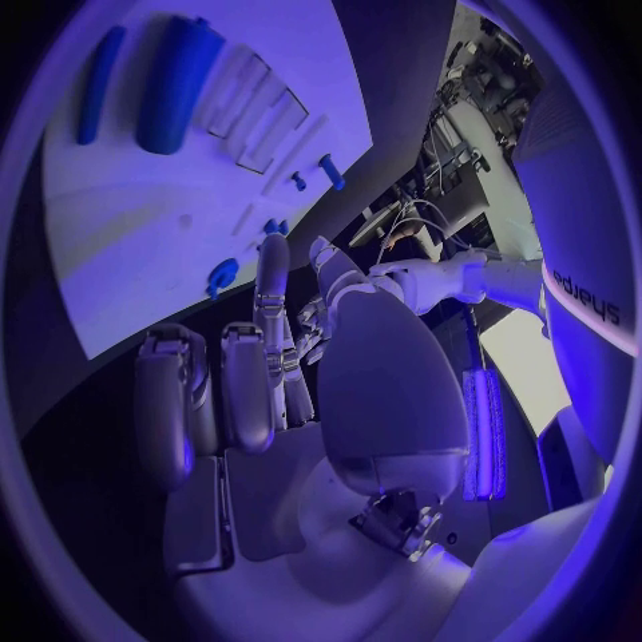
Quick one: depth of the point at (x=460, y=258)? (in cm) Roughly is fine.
Maybe 37 cm.
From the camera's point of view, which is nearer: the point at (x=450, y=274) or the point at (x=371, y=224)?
Pretty sure it's the point at (x=450, y=274).
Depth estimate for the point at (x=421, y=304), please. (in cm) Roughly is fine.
That's 35 cm.
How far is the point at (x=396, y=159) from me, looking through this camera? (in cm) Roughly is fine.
It's 39 cm away.
